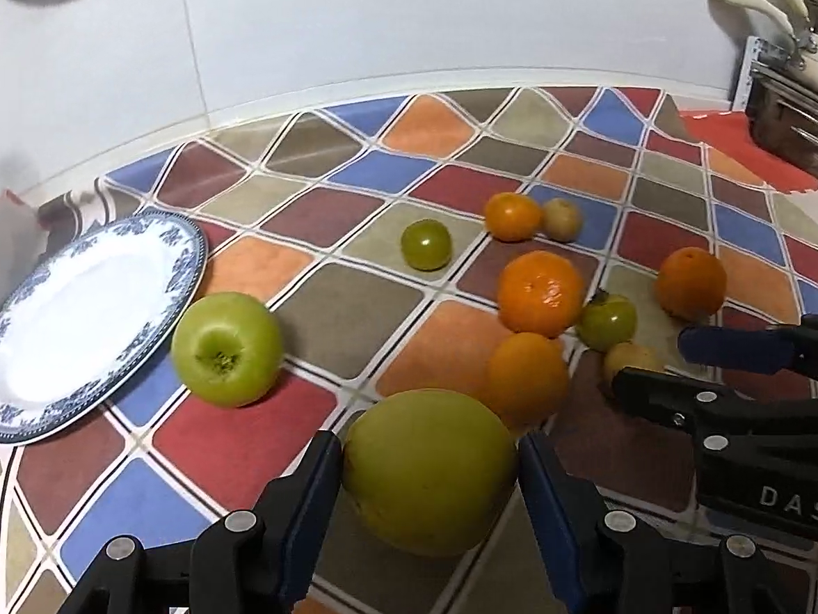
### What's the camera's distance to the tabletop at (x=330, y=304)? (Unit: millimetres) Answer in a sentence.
The tabletop at (x=330, y=304) appears at a camera distance of 219 millimetres.

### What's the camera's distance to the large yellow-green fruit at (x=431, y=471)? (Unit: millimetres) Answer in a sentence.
The large yellow-green fruit at (x=431, y=471) appears at a camera distance of 96 millimetres.

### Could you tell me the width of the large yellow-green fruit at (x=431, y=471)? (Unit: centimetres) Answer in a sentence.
The large yellow-green fruit at (x=431, y=471) is roughly 4.4 centimetres across.

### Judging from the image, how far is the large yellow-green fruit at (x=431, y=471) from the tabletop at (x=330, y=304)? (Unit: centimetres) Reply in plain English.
Straight-line distance, the large yellow-green fruit at (x=431, y=471) to the tabletop at (x=330, y=304): 14.2 centimetres.

